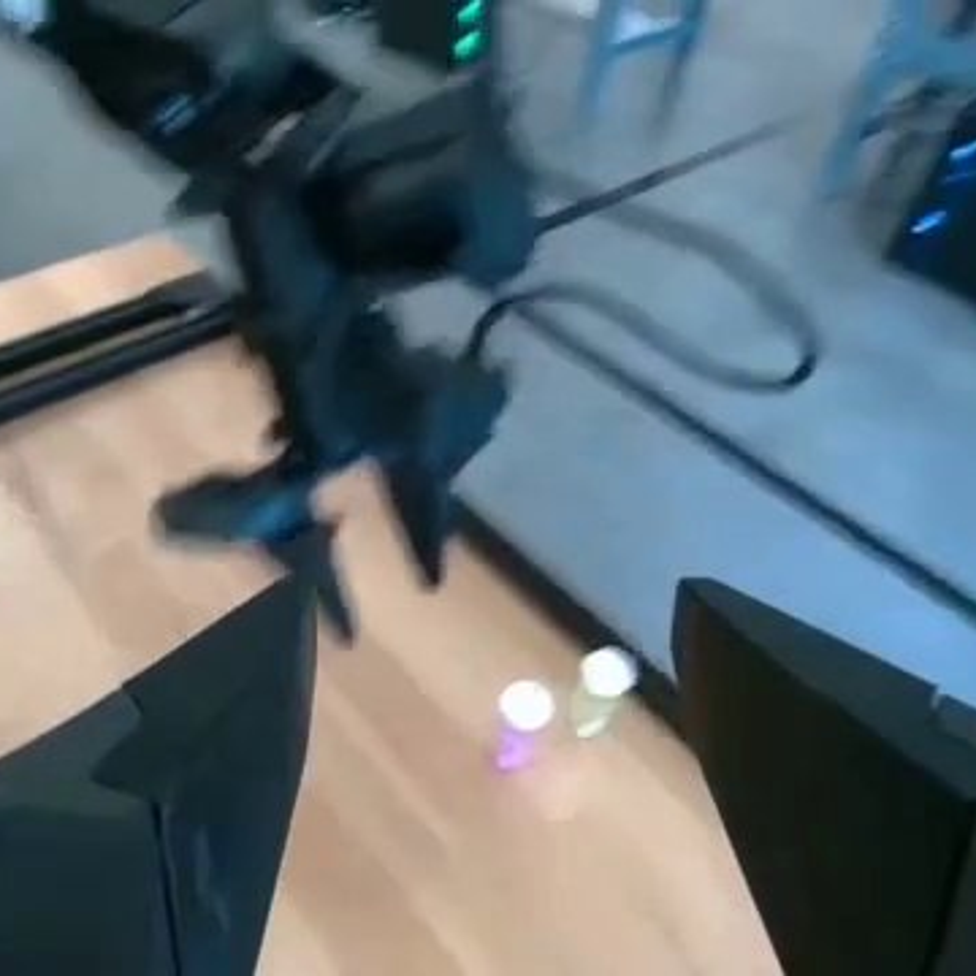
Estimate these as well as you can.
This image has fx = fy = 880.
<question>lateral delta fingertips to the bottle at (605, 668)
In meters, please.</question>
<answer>right: 0.109</answer>
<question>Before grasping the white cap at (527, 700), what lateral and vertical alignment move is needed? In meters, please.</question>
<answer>right: 0.061 and down: 0.232</answer>
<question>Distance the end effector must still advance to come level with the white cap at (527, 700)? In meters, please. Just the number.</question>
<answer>0.319</answer>
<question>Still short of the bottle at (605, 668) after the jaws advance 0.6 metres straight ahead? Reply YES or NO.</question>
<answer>NO</answer>
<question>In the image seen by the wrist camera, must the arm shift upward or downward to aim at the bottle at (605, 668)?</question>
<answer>down</answer>
